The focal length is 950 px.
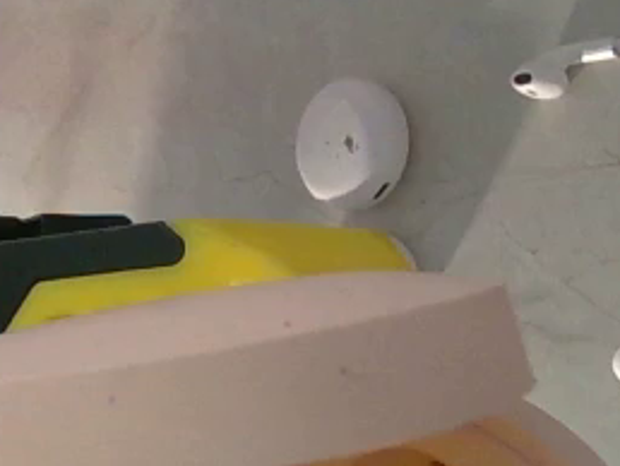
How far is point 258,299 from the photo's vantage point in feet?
0.24

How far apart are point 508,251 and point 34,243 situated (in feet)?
0.73

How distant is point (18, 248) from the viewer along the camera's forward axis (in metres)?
0.13

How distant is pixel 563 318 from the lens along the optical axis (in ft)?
1.01

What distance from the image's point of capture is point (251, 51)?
0.43 m

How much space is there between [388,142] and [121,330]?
284 mm

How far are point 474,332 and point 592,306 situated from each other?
0.810 ft

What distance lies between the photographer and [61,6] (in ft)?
1.95

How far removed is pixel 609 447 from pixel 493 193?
0.283 ft

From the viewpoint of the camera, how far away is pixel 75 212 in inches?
22.33

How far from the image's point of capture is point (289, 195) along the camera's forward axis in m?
0.41

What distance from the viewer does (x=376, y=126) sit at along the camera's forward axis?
1.141ft

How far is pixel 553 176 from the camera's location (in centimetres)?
31.2

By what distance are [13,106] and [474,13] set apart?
1.351 ft

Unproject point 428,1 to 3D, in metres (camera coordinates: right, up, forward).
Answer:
(0.042, 0.084, 0.353)

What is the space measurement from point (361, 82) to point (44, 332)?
0.957ft

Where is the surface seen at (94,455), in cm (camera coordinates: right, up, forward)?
(-1.4, -1.4, 6.0)

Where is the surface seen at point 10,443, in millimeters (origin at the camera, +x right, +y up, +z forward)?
(-20, -15, 63)
